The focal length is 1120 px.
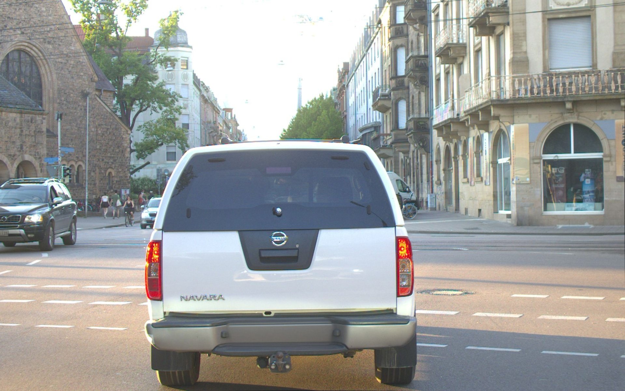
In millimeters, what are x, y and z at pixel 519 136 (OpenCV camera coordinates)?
(7984, -2089, 42605)

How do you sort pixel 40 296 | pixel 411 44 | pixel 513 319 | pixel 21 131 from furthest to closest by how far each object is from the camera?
pixel 411 44
pixel 21 131
pixel 40 296
pixel 513 319

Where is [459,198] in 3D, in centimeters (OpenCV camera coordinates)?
(801, 38, 6012)

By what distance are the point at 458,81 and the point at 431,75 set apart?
5.83m

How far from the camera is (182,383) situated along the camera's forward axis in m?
7.73

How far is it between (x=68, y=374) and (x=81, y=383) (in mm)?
421

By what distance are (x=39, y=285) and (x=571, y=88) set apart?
27.7 m

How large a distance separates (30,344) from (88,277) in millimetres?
7747

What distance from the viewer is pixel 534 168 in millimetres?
41463

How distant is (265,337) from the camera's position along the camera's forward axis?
22.7ft

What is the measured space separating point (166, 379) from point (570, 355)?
3.70 meters

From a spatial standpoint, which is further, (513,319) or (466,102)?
(466,102)

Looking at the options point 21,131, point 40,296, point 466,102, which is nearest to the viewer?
point 40,296

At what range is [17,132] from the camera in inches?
2675

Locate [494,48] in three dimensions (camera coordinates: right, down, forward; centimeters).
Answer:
(790, -612, 4798)

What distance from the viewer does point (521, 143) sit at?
4223 cm

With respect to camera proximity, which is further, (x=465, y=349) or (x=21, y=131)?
(x=21, y=131)

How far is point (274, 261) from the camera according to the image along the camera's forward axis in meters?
6.89

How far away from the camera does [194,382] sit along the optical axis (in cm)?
774

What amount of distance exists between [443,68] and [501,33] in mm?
18361

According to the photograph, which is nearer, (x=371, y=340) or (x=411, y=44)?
(x=371, y=340)

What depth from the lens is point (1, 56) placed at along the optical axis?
77.6m

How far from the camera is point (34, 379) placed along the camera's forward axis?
856 centimetres
